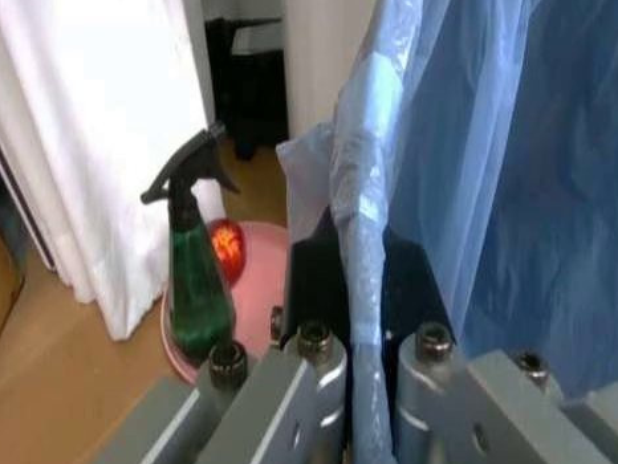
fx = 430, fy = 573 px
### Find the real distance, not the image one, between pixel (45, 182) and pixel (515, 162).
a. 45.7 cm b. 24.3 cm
a

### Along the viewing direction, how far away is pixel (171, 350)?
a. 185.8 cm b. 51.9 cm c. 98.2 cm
b

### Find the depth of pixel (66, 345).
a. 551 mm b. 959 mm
a

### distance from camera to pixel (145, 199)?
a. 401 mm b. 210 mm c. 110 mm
a

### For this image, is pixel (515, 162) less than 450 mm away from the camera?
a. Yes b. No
a

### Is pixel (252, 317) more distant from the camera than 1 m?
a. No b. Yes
a

